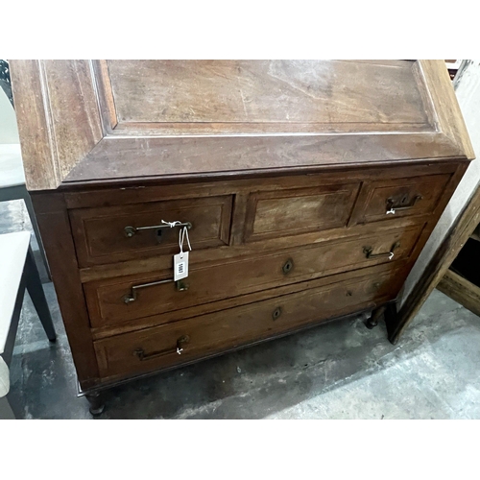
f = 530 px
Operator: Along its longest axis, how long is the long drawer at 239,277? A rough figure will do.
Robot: 0.9m
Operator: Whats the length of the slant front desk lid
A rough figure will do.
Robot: 1.0m
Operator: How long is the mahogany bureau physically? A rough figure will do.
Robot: 1.1m
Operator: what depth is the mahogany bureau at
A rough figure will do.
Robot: 1.3m
